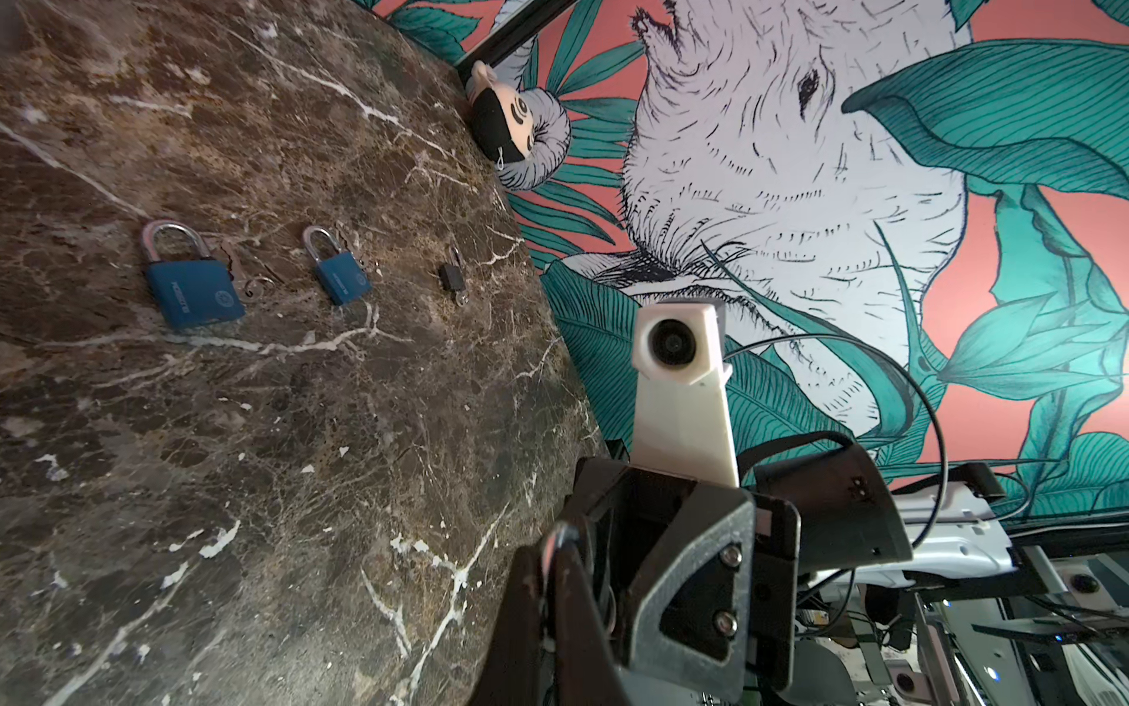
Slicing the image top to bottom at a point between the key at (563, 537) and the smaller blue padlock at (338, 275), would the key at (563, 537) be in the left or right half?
right
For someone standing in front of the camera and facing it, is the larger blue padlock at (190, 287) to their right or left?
right
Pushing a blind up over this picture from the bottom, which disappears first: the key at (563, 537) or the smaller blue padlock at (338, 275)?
the key
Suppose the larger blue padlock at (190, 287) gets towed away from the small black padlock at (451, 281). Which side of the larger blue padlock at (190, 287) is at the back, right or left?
right
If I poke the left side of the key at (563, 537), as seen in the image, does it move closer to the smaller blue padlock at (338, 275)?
no
